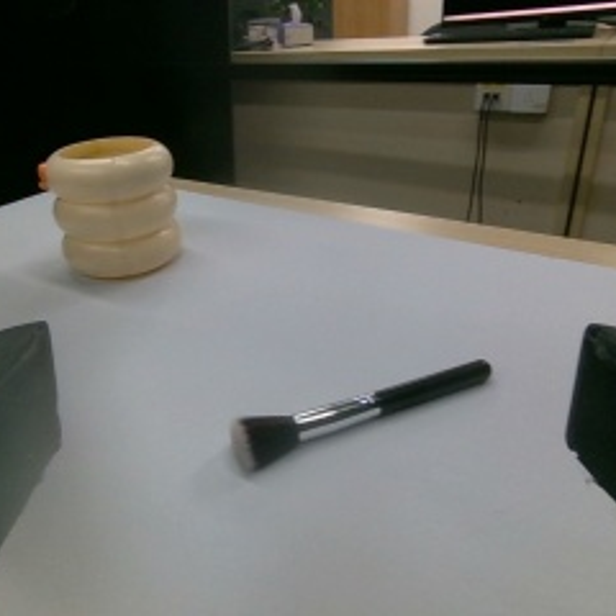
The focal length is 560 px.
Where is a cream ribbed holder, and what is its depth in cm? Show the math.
Pixel: (109, 204)
Edges: (55, 216), (175, 199)
Size in pixels = sqrt((175 - 55)^2 + (216 - 199)^2) = 121 px
True size: about 9.6 cm
Distance from the camera = focal length * true size / size in pixels = 560 * 9.6 / 121 = 44.4 cm
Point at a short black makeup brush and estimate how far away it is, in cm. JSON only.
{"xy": [363, 411], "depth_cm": 27.8}
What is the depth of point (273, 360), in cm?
34.0
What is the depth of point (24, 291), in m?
0.452
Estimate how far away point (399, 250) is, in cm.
47.4
